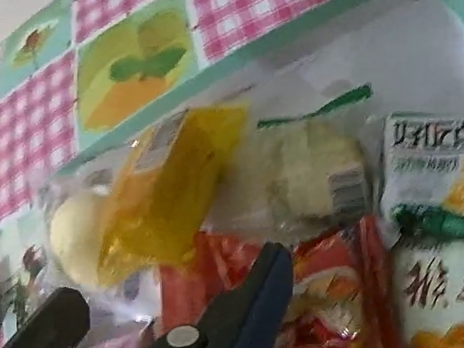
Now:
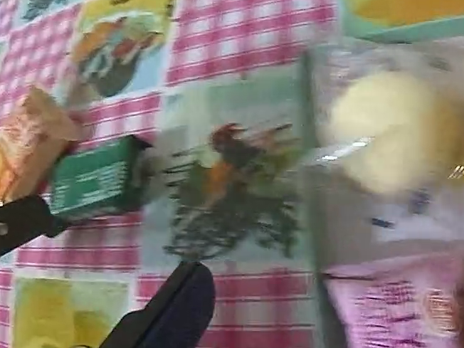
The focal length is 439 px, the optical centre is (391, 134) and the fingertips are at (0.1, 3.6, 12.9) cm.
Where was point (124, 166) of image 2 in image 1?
out of view
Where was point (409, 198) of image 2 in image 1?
[115, 289]
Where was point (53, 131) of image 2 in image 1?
out of view
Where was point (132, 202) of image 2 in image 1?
out of view
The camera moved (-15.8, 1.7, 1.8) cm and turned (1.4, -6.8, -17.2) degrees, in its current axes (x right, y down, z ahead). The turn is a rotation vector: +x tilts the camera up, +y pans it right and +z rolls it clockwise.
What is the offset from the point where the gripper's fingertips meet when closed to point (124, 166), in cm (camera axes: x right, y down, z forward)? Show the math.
Same point in image 1: out of view, so can't triangulate
Estimated depth ≈ 21.2 cm
Right of the camera ≈ -14.9 cm
Down from the camera ≈ 1.7 cm
From the fingertips = (right, down, depth) - fingertips = (-14.9, 1.7, 21.2) - (0.1, 3.6, 12.9) = (-15.0, -1.9, 8.3) cm
Would closing now pinch that exact spot? no
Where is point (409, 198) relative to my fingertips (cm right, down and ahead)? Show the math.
Same point in image 1: (115, 289)
Lens distortion: too large to triangulate
Estimated depth ≈ 19.9 cm
Right of the camera = (x - centre x) · depth / focal length = (409 - 391) · 19.9 / 439 = 0.8 cm
Down from the camera = (y - centre y) · depth / focal length = (198 - 134) · 19.9 / 439 = 2.9 cm
From the fingertips = (right, down, depth) - fingertips = (0.8, 2.9, 19.9) - (0.1, 3.6, 12.9) = (0.7, -0.7, 7.0) cm
Would closing now pinch that exact spot? no
